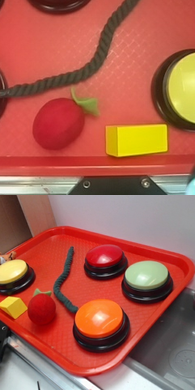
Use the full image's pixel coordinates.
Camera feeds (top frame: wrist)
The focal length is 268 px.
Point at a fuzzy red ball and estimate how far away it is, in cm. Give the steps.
Pixel: (59, 125)
Opposite edges: (38, 144), (77, 104)
Span in pixels = √((77 − 38)² + (144 − 104)²) = 56 px
Actual span ≈ 5.5 cm
Distance = focal length × actual span / span in pixels = 268 × 5.5 / 56 = 26.3 cm
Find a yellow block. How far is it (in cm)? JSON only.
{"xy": [136, 141], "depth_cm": 27.4}
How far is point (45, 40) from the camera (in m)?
0.291
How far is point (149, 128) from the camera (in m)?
0.277
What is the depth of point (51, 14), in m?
0.293
